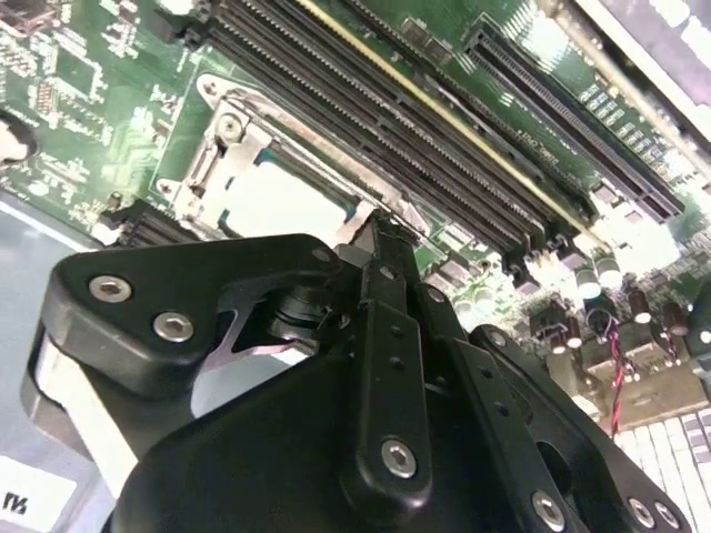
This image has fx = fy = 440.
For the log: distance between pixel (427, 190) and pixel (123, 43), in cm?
About 11.6 cm.
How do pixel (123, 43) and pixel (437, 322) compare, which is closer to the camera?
Pixel (437, 322).
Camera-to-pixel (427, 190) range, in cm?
About 15.9 cm.
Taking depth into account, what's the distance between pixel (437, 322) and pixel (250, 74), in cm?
About 10.3 cm.
